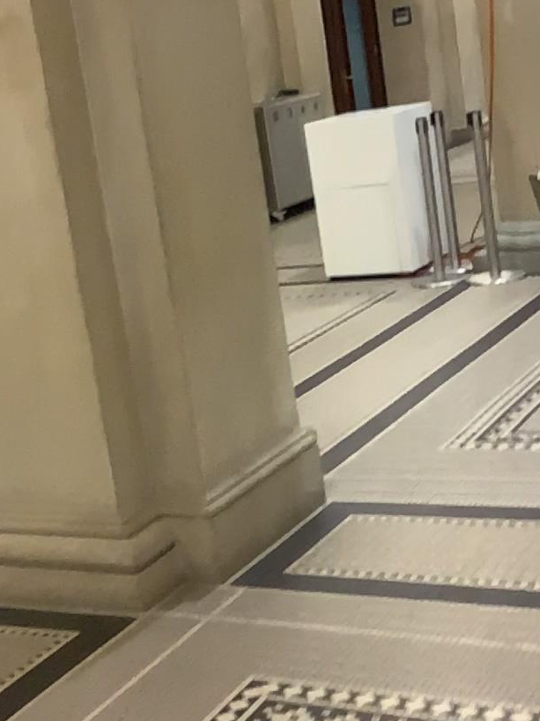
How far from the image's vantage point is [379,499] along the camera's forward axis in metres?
4.72

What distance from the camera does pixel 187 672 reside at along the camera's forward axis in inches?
143

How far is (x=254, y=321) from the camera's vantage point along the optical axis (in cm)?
443

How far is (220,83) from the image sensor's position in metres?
4.25

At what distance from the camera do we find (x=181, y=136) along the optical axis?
411 cm

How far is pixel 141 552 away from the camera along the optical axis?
4140mm

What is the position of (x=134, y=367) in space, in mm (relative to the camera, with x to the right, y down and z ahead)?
(-391, 20, 4079)

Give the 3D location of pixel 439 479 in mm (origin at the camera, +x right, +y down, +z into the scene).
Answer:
(569, 402, 4818)

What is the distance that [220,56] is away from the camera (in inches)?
167

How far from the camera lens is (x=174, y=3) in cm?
403

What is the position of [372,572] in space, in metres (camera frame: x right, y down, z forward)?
(0.30, 0.61, 4.14)

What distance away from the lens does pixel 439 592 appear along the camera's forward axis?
3930 mm
